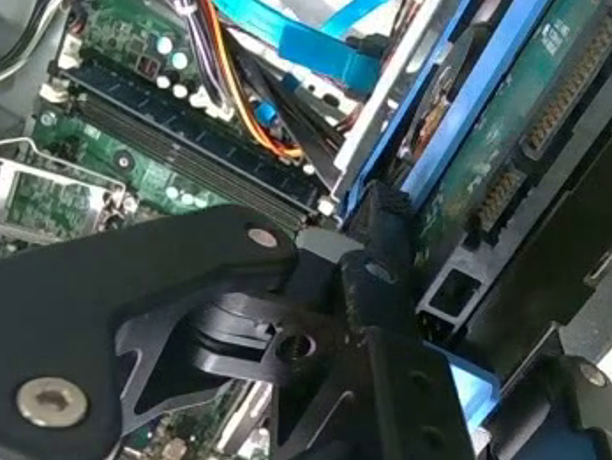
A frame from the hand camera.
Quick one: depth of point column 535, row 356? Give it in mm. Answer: 122 mm.
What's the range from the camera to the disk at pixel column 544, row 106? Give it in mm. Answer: 112 mm.
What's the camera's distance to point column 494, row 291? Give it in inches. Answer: 4.8 in.
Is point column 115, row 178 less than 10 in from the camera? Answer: No.
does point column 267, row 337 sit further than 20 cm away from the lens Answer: No.
